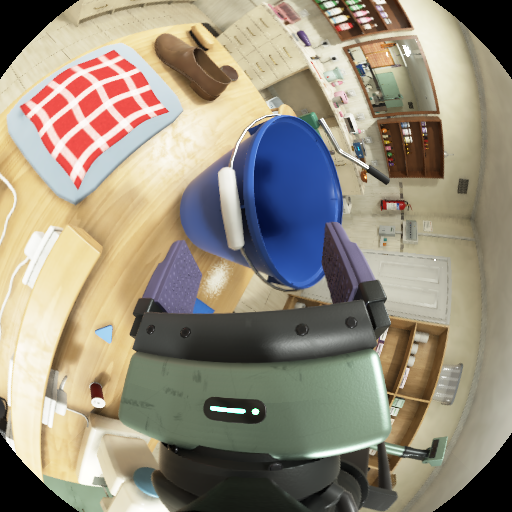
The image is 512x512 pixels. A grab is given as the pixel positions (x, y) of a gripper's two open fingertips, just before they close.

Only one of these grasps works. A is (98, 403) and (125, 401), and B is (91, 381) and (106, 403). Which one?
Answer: B

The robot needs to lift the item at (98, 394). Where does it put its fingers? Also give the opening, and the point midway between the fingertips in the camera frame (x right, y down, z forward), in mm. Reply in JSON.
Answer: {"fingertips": [[86, 393], [107, 394]], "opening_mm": 52, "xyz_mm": [-343, 297, 219]}

